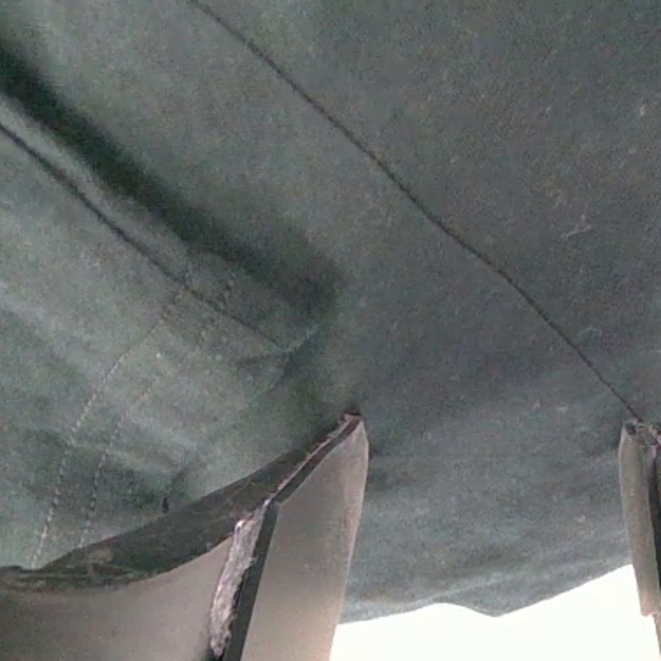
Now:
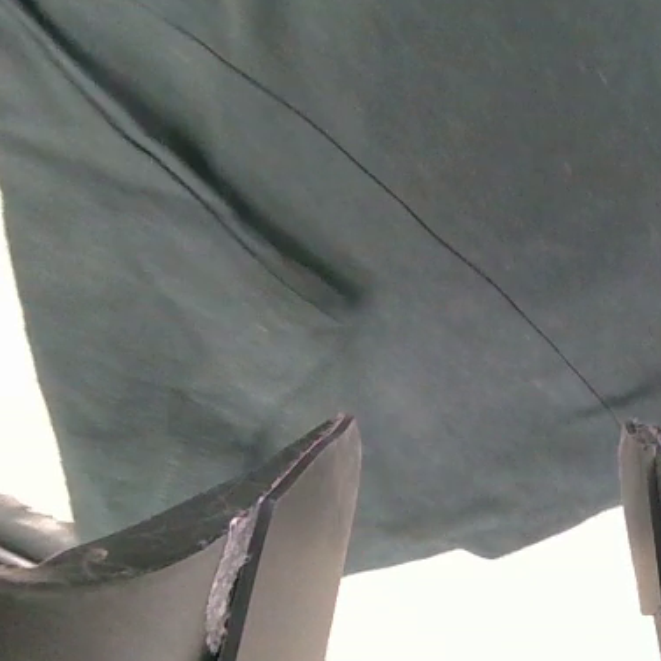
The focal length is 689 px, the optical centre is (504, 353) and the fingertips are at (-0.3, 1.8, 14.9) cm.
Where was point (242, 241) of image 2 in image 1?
[118, 226]
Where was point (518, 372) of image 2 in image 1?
[535, 394]
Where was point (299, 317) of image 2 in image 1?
[218, 339]
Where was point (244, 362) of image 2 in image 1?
[141, 393]
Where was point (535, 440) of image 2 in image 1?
[553, 478]
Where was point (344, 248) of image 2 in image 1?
[286, 232]
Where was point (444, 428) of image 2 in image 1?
[433, 467]
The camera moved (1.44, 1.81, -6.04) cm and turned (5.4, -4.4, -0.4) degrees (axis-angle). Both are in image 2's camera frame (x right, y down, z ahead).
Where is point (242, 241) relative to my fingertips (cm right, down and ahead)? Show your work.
In image 1: (118, 226)
Lens distortion: small
With the camera's turn undone = (118, 226) rotated by (-5.4, 4.4, 0.4) degrees = (190, 293)
Shift in x = 190 - 242 = -52 px
Pixels from centre = 190 - 504 = -314 px
Depth = (focal length * move right - pixels from centre * move ahead) / shift = (689 * 1.44 - (-314) * (-6.04)) / (-52) = (992.16 - 1896.56) / (-52) = -904.4 / (-52) = 17.4 cm
Right of the camera = (x - centre x) * depth / focal length = (242 - 504) * 17.4 / 689 = -6.6 cm
Down from the camera = (y - centre y) * depth / focal length = (241 - 353) * 17.4 / 689 = -2.8 cm
From the fingertips = (right, down, depth) - fingertips = (-6.6, -2.8, 17.4) - (-0.3, 1.8, 14.9) = (-6.3, -4.6, 2.5) cm
If I closed now, would that point be between the fingertips? no
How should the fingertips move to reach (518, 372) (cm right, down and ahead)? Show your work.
In image 1: (535, 394)
Lens distortion: small
With the camera's turn undone = (535, 394) rotated by (-5.4, 4.4, 0.4) degrees = (588, 461)
Shift in y = 461 - 372 = 89 px
Pixels from centre = 461 - 353 = 108 px
Depth = (focal length * move down - pixels from centre * move ahead) / shift = (689 * 1.81 - 108 * (-6.04)) / 89 = (1247.09 - (-652.32)) / 89 = 1899.41 / 89 = 21.3 cm
Right of the camera = (x - centre x) * depth / focal length = (518 - 504) * 21.3 / 689 = 0.4 cm
Down from the camera = (y - centre y) * depth / focal length = (372 - 353) * 21.3 / 689 = 0.6 cm
From the fingertips = (right, down, depth) - fingertips = (0.4, 0.6, 21.3) - (-0.3, 1.8, 14.9) = (0.7, -1.2, 6.4) cm
If I closed now, would that point be between the fingertips? no
